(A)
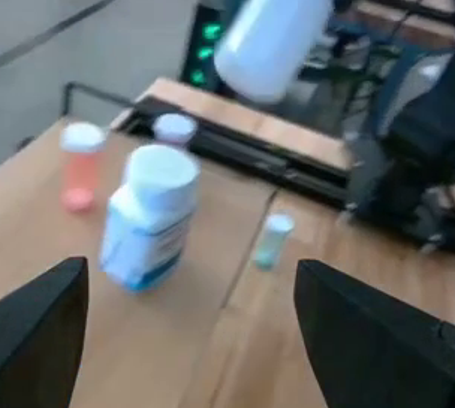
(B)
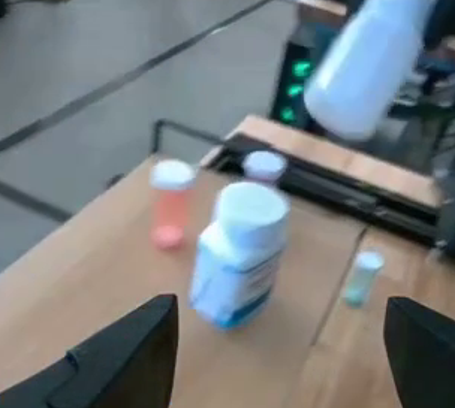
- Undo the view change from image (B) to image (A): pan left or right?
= left
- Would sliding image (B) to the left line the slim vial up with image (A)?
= yes
